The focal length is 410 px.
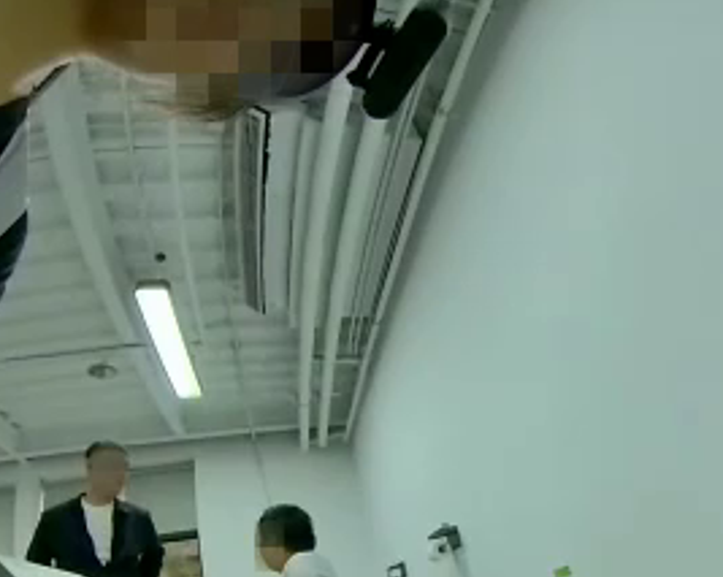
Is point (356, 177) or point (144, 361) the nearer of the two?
point (356, 177)

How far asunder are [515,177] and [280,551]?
1533mm

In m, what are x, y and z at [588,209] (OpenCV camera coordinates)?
(0.518, -0.220, 0.915)

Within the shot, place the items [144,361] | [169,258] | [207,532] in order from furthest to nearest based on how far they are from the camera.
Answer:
[207,532] → [144,361] → [169,258]

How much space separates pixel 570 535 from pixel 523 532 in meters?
0.24

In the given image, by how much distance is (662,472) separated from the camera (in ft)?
1.90

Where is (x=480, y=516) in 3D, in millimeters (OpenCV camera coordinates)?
(416, 842, 1324)

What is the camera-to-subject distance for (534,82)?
3.990 feet

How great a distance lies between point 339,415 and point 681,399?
3.50 meters

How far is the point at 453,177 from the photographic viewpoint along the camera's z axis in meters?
1.77

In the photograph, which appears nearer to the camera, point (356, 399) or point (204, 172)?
point (204, 172)

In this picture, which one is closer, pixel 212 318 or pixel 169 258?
pixel 169 258

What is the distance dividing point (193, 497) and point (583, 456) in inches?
156.12

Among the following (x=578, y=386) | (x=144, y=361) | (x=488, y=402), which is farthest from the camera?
(x=144, y=361)

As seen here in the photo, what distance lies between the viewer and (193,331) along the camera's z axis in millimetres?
2972

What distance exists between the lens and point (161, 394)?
3339 millimetres

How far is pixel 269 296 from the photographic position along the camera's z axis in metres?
2.64

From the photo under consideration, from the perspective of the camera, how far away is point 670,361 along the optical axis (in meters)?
0.61

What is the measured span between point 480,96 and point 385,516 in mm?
2621

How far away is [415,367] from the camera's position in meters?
2.07

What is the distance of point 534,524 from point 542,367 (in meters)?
0.48

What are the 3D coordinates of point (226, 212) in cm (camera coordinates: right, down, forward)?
(-74.5, -43.2, 246.1)

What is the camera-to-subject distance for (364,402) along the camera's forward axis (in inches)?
128.90
